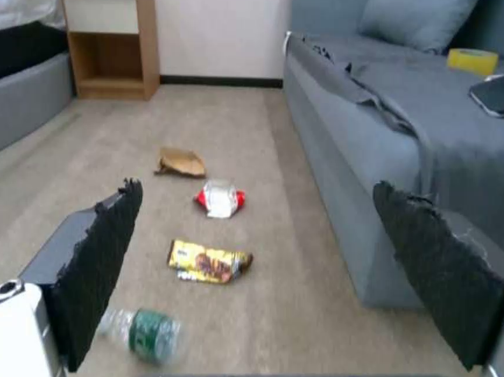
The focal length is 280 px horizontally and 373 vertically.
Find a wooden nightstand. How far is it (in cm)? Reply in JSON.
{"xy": [110, 20], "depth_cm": 146.5}
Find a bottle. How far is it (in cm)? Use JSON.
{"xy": [147, 333], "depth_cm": 48.7}
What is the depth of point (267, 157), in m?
1.147
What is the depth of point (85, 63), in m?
1.649
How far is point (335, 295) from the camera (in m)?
0.641
